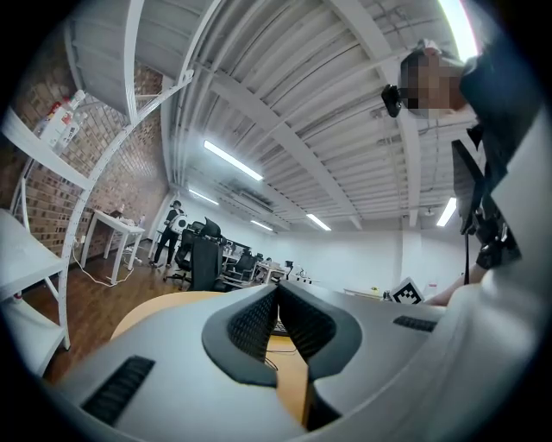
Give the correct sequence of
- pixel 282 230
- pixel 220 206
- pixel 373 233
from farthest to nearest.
pixel 282 230 → pixel 220 206 → pixel 373 233

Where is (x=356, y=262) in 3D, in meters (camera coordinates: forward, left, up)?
(3.441, -2.365, -1.243)

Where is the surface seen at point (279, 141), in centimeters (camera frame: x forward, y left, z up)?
(175.3, -3.8, 119.1)

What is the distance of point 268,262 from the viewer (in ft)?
15.09

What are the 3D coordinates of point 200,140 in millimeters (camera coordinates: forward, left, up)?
(2265, 1628, 1721)

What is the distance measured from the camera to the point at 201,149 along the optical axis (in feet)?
8.32

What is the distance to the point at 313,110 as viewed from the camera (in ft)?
4.55

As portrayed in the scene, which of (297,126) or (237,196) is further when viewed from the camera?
(237,196)

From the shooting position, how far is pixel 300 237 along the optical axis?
526.6 centimetres

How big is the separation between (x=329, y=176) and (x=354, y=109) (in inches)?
51.43

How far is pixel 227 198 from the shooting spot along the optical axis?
4542 mm

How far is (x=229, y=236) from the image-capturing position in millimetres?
4809

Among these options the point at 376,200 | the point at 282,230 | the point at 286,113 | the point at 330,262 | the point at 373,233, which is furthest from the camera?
the point at 282,230

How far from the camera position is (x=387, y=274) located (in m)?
2.73

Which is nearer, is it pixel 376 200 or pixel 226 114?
pixel 226 114

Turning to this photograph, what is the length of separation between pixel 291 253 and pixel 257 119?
15.379ft

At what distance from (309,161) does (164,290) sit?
3.23m

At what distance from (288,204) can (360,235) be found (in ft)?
8.10

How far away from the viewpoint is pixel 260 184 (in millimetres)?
3301

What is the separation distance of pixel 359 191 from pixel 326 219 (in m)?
2.04

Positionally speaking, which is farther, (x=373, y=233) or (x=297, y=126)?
(x=373, y=233)

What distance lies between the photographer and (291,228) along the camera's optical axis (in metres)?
5.41

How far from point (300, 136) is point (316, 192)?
1608mm
